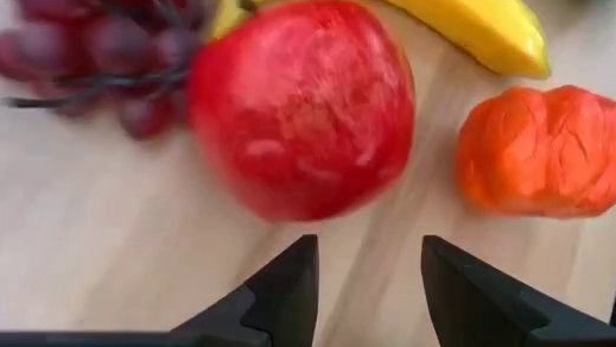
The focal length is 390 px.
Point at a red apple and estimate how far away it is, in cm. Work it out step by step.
Location: (302, 106)
Opposite edges: (246, 22), (372, 198)
Span in the image = √((372 − 246)² + (198 − 22)²) = 216 px
True span ≈ 6.4 cm
Depth = focal length × true span ÷ span in the image = 390 × 6.4 ÷ 216 = 11.6 cm
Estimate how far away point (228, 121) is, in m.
0.109
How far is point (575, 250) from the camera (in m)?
0.242
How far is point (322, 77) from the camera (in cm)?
10.7
